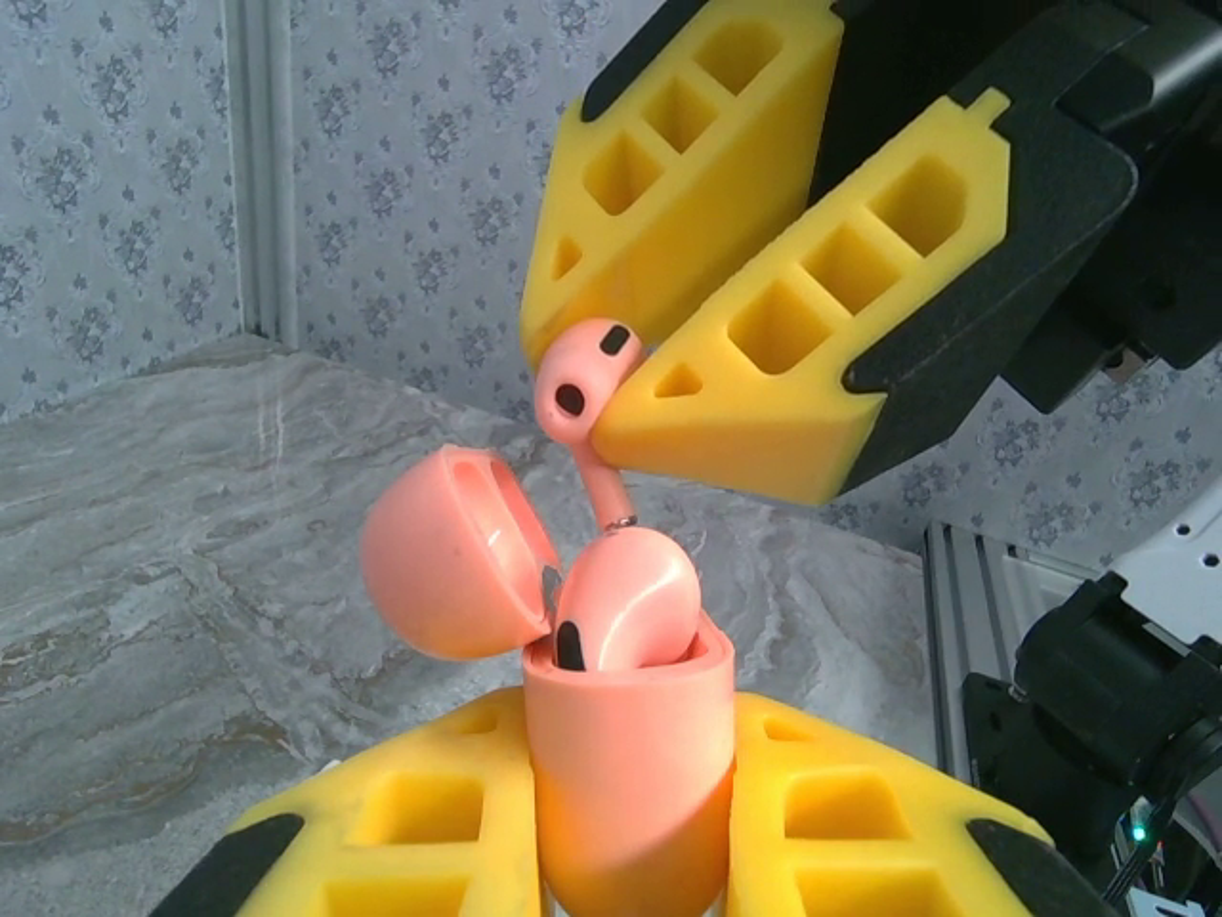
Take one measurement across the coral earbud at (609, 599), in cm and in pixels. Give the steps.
True size: about 1.4 cm
Edge pixels: (558, 603), (699, 594)
Apparent size = sqrt((699 - 558)^2 + (603 - 594)^2) = 141 px
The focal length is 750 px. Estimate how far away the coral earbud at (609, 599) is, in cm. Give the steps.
Depth = focal length * true size / apparent size = 750 * 1.4 / 141 = 7.4 cm
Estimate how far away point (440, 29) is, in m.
0.675
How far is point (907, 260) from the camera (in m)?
0.087
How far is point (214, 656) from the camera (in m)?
0.417
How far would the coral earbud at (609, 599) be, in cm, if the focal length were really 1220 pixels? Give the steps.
Depth = focal length * true size / apparent size = 1220 * 1.4 / 141 = 12.1 cm
